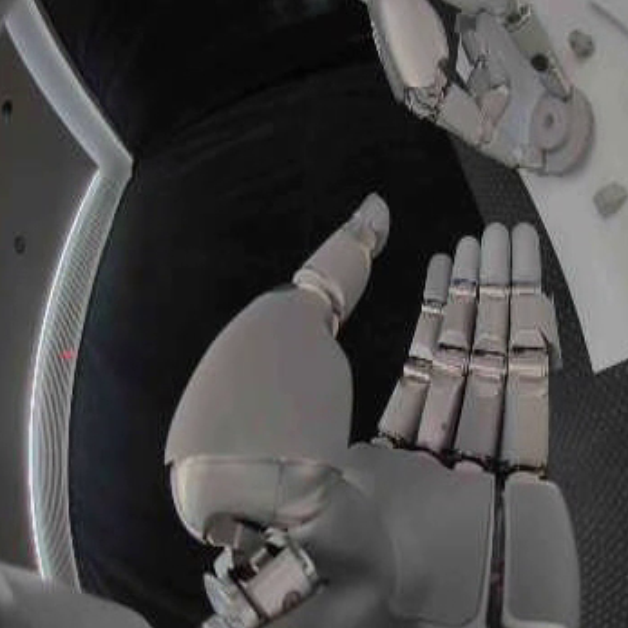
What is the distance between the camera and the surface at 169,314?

I'd estimate 90.1 centimeters.

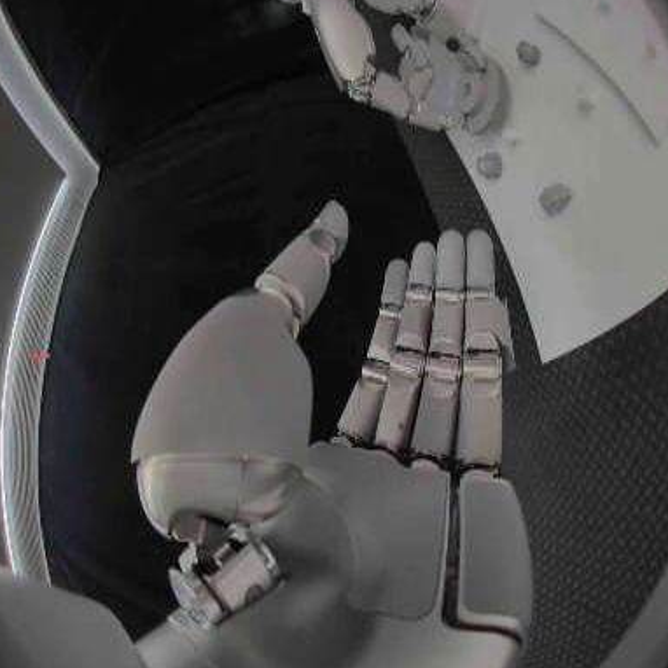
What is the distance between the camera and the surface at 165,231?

I'd estimate 82.6 centimeters.

